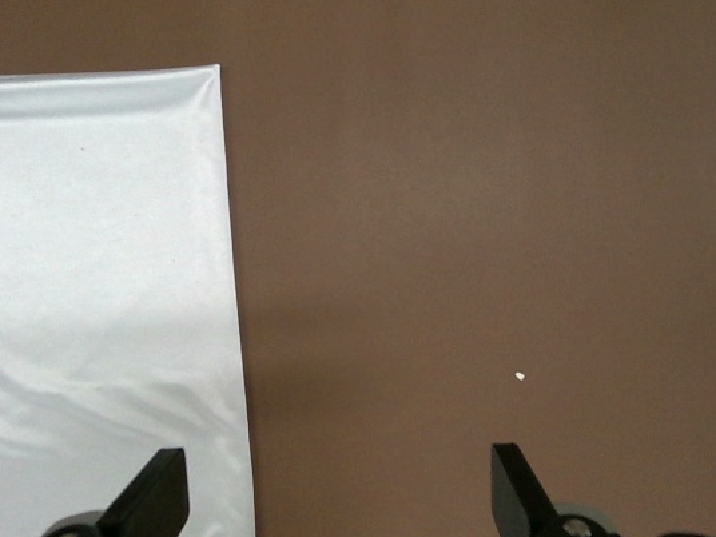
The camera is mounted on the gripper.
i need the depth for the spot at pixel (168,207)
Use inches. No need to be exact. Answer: 22 inches.
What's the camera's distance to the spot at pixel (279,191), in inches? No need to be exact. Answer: 22 inches.
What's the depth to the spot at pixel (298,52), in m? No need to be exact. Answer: 0.55 meters.
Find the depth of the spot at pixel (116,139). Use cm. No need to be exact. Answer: 55 centimeters.
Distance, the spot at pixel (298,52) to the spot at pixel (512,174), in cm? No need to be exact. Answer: 26 centimeters.
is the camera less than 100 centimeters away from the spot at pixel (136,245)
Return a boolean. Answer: True
